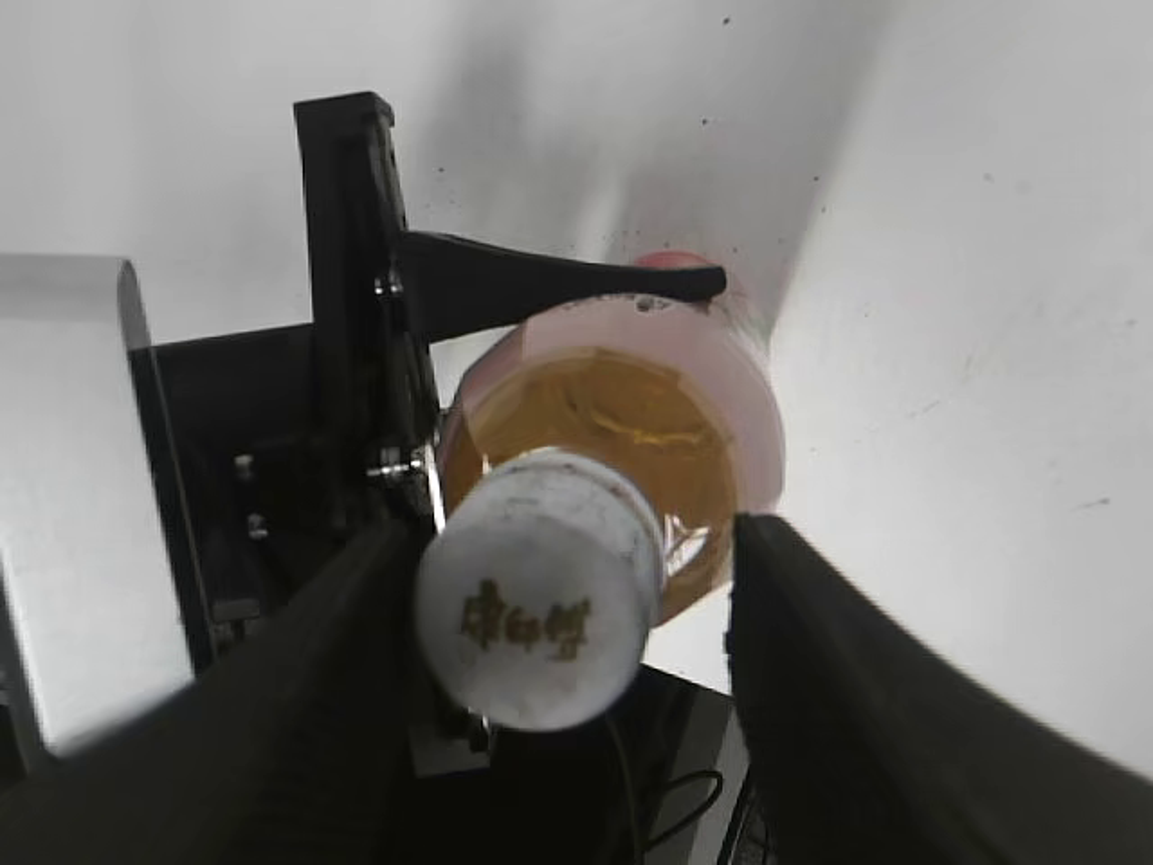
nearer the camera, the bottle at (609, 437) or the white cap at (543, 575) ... The white cap.
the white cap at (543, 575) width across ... 25 mm.
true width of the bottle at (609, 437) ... 50 mm.
